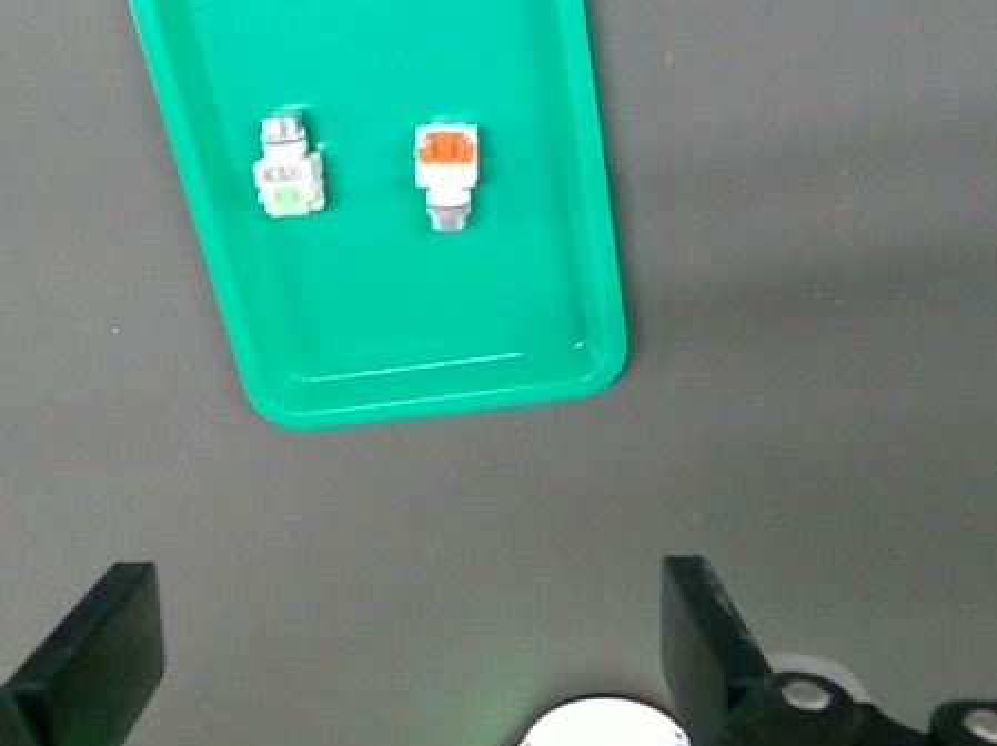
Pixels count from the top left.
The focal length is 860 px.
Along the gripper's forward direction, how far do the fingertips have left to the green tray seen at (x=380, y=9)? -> 38.1 centimetres
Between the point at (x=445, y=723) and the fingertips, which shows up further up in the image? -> the fingertips
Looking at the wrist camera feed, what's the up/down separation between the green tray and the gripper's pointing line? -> up: 20.2 centimetres
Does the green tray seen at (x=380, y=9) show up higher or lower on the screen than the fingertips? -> higher
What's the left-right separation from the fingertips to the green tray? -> left: 4.4 centimetres
